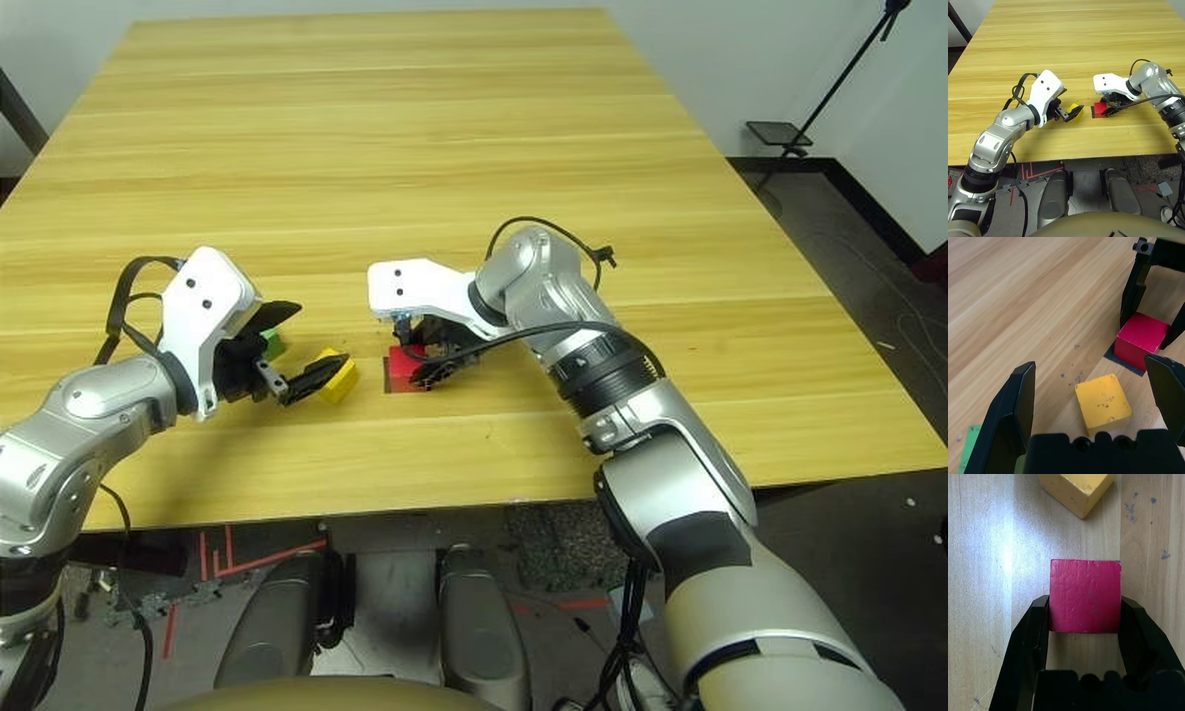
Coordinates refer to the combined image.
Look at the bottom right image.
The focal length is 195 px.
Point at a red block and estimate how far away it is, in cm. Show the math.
Location: (1085, 595)
Edge pixels: (1049, 595), (1121, 597)
Size in pixels = sqrt((1121 - 1049)^2 + (597 - 595)^2) = 72 px
Actual size ≈ 4.1 cm
Distance = focal length * actual size / size in pixels = 195 * 4.1 / 72 = 11.1 cm
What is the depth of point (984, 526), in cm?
14.6
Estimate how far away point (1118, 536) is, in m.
0.149
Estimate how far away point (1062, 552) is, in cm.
14.7
